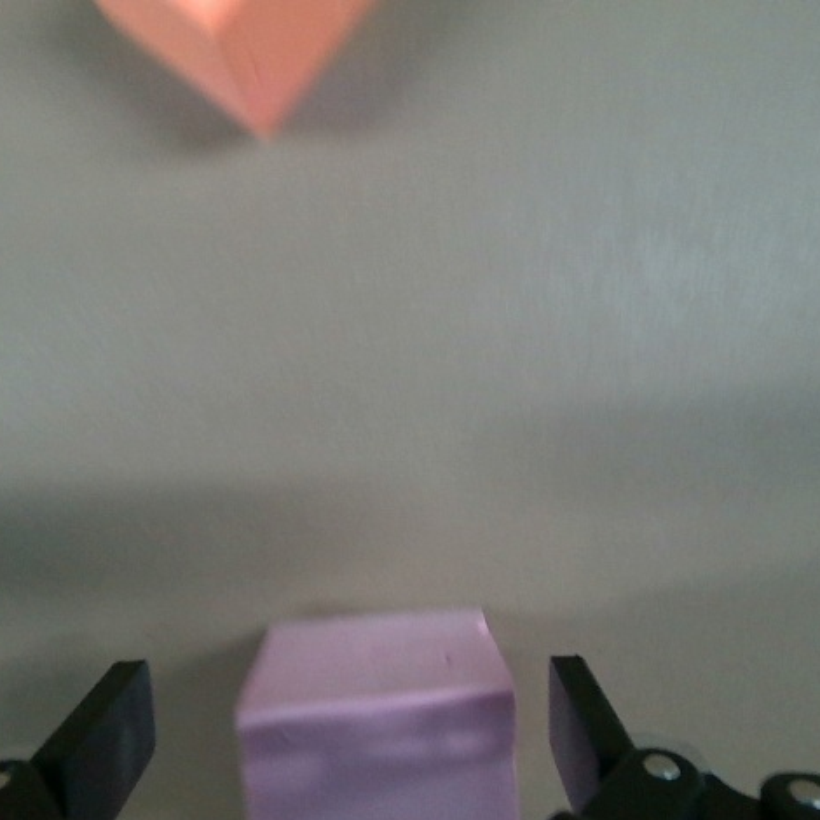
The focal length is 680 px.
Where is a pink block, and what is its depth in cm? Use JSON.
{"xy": [252, 53], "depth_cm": 15.7}
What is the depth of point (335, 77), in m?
0.193
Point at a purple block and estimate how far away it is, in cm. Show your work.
Location: (377, 719)
Endpoints: (238, 732), (513, 723)
Apparent size = √((513 - 238)² + (732 - 723)²) = 275 px
Physical size ≈ 6.0 cm
Depth = focal length × physical size / apparent size = 680 × 6.0 / 275 = 14.8 cm
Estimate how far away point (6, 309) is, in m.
0.194
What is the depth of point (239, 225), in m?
0.195
